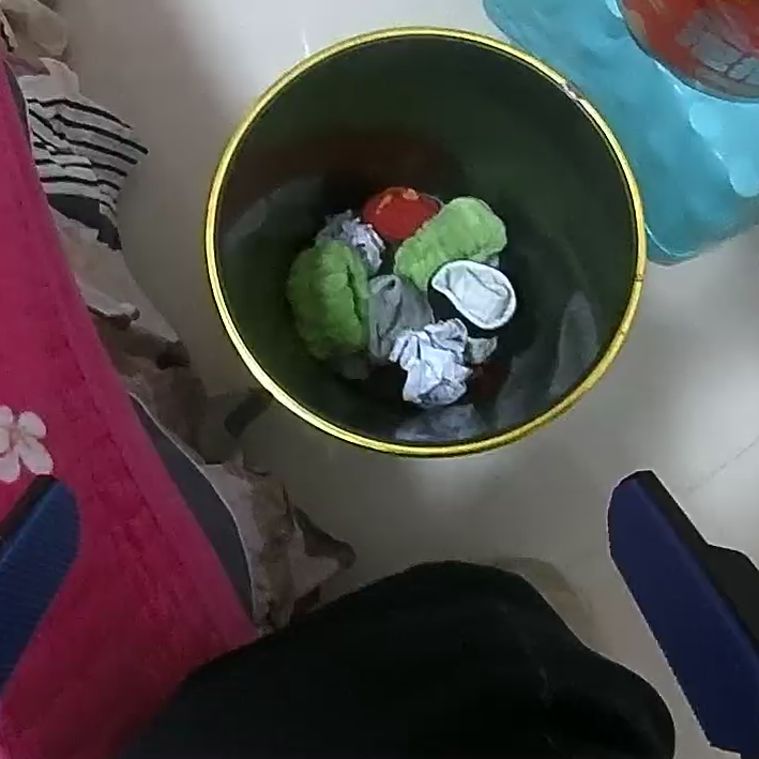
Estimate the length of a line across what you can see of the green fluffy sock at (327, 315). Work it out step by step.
Real size ~ 9.0 cm
Endpoints: (327, 241), (327, 359)
Size in pixels = 359 - 241 = 118 px
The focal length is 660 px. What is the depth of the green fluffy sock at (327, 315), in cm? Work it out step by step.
Depth = focal length * real size / size in pixels = 660 * 9.0 / 118 = 50.3 cm
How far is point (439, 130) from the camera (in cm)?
48.5
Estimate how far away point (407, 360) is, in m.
0.486
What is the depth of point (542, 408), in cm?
32.5
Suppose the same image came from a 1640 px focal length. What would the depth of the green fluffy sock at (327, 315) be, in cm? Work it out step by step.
Depth = focal length * real size / size in pixels = 1640 * 9.0 / 118 = 125.1 cm
